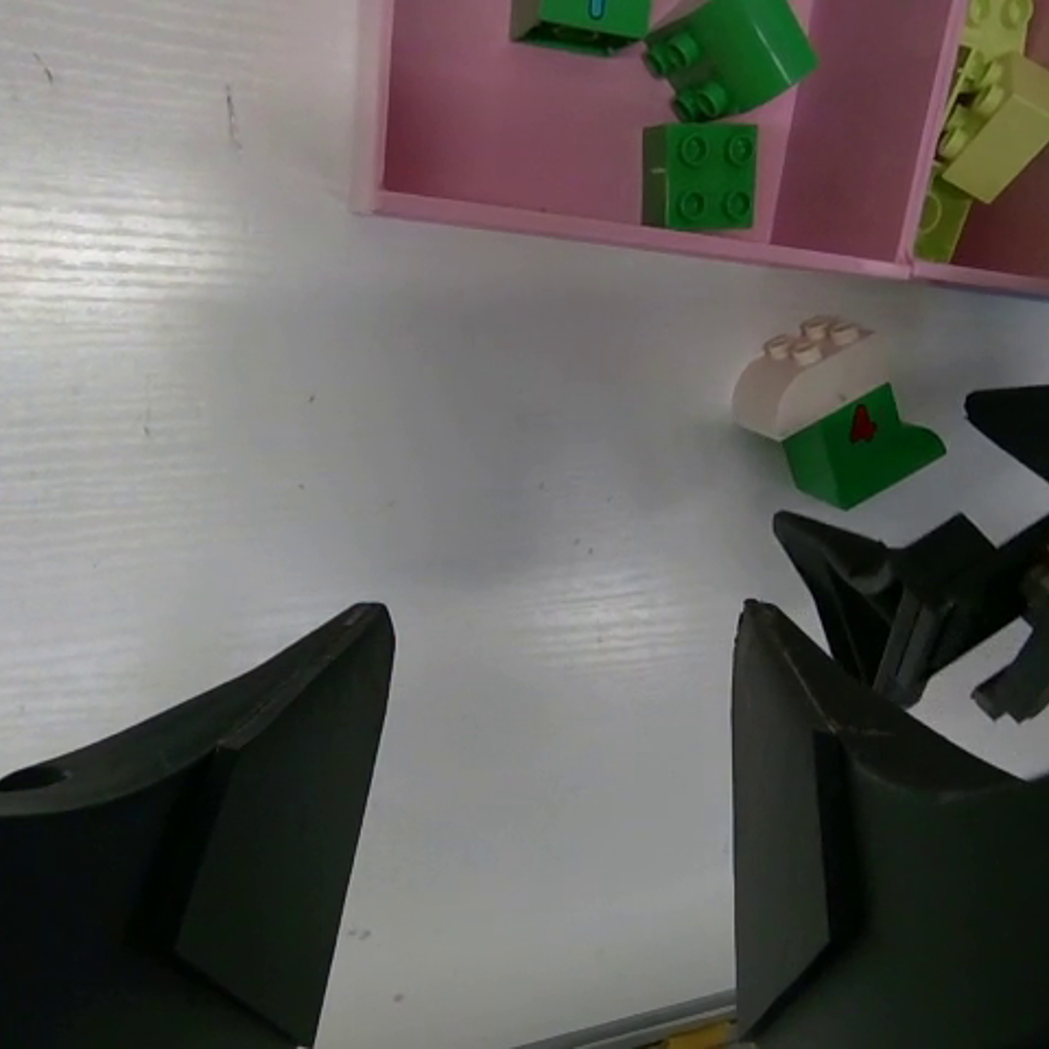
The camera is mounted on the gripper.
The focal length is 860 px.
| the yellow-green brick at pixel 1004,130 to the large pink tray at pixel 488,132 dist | 161 mm |
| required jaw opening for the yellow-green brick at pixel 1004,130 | 28 mm |
